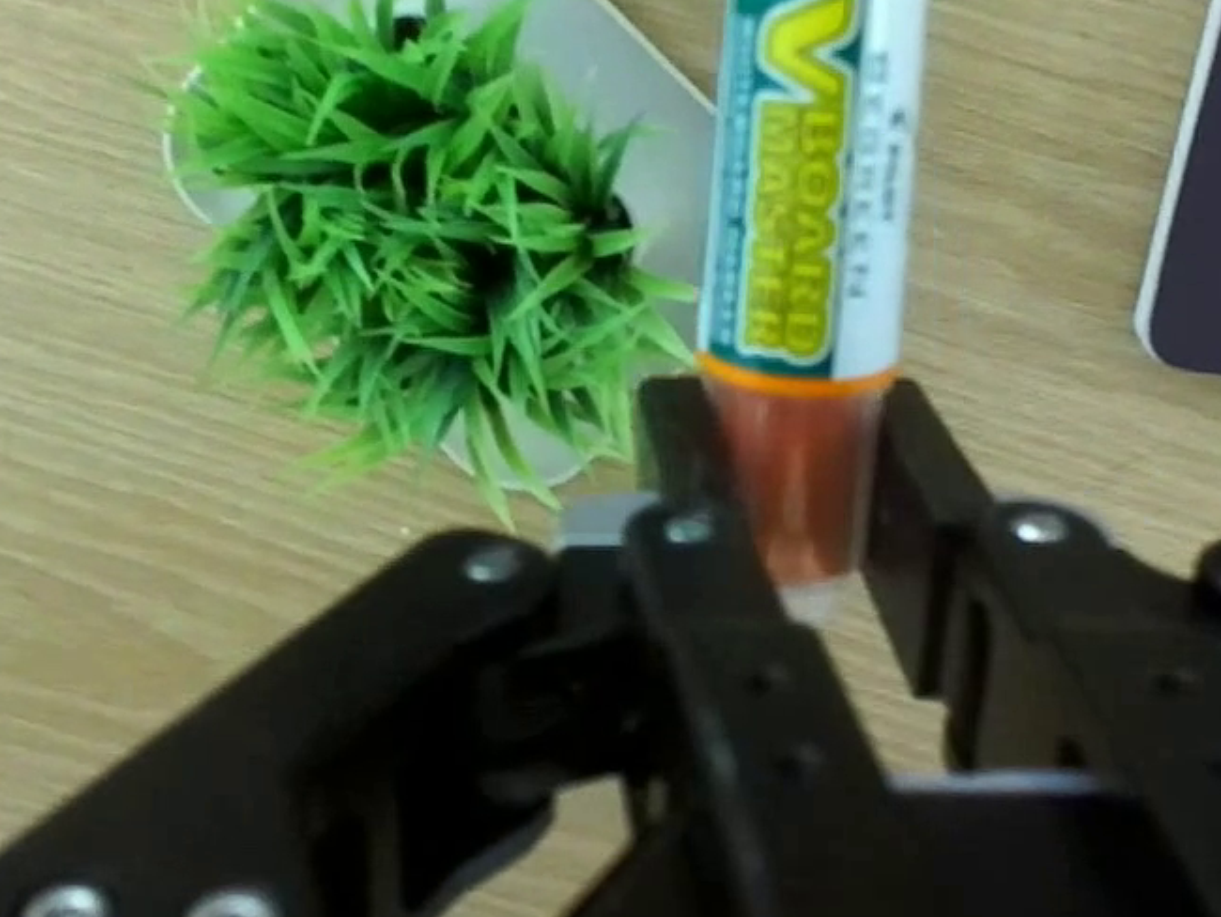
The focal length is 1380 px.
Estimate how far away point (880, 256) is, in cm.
14.9
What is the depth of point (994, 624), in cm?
12.3
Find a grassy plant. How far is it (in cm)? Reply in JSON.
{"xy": [431, 286], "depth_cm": 27.5}
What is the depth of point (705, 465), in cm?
14.3
